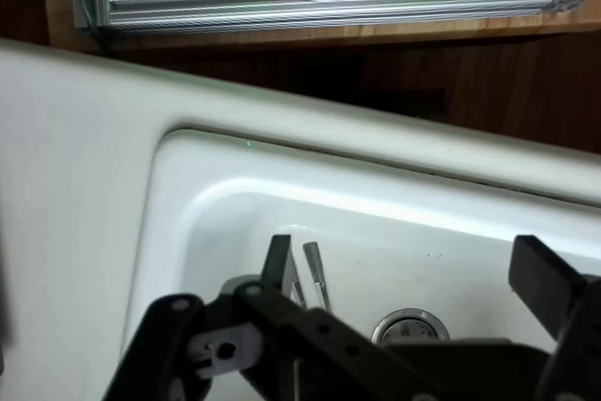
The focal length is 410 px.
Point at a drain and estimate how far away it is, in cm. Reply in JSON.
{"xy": [411, 329], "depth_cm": 58.1}
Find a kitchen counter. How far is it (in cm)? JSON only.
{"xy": [49, 167], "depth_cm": 37.9}
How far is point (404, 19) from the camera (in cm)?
44.3
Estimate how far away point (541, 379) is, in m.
0.075
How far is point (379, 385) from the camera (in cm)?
7.3
